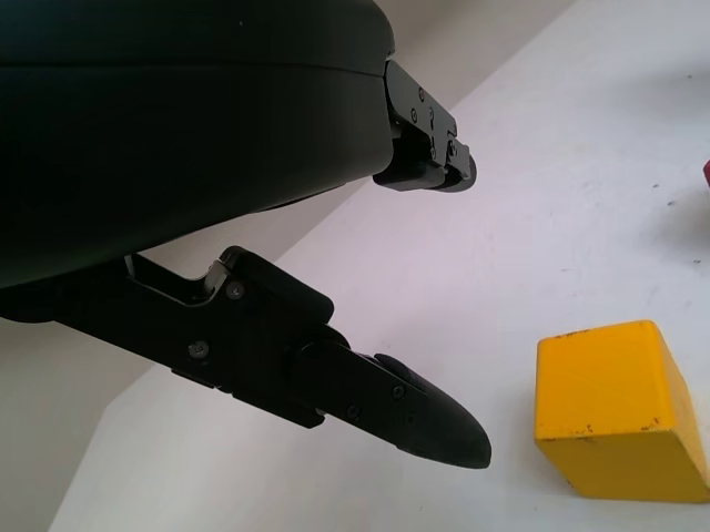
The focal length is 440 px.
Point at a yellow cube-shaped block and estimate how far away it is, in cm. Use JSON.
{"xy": [615, 418], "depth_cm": 15.1}
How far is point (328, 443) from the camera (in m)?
0.307
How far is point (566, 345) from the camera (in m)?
0.182
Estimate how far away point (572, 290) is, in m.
0.264
